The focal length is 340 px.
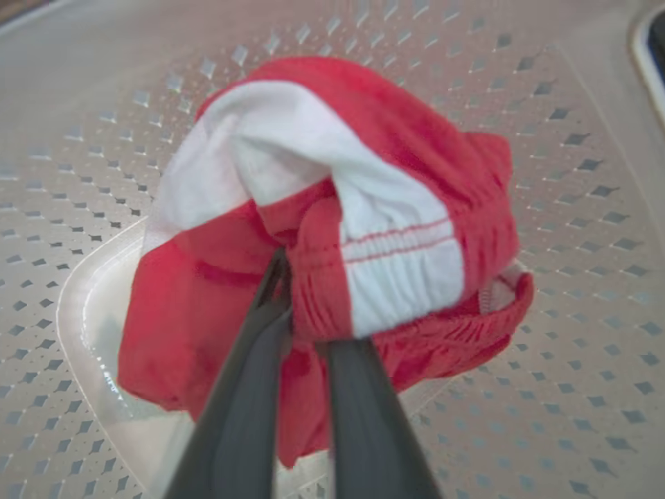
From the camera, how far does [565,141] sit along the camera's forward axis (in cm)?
15.7

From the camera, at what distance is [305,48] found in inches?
4.90

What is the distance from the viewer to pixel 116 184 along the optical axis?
0.425 feet

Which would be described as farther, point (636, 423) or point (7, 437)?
point (636, 423)

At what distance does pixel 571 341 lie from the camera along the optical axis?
19.9 cm

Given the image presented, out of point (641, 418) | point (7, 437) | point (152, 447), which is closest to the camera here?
point (7, 437)

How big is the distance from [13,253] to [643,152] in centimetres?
24.5

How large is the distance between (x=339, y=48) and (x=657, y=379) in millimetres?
198

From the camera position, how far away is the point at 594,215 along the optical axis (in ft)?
0.542

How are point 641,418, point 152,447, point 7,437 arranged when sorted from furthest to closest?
point 152,447, point 641,418, point 7,437

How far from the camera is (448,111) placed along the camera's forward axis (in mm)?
187

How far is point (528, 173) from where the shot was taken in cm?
17.9

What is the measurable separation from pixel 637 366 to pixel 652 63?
0.132m

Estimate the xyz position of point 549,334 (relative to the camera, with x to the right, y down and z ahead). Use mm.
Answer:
(125, 49, 209)

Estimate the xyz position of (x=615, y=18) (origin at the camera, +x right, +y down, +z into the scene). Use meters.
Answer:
(0.095, -0.077, 0.116)

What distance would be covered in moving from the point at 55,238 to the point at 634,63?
0.756ft

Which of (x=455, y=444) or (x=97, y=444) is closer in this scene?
(x=97, y=444)

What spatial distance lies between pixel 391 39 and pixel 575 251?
13.7 centimetres

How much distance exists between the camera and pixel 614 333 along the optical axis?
17.8 cm

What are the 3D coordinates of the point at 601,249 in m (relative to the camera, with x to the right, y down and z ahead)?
(0.126, 0.000, 0.170)

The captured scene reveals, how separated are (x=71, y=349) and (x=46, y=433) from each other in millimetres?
42

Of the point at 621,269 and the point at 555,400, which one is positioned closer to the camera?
the point at 621,269

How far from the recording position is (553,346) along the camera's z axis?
0.677 ft
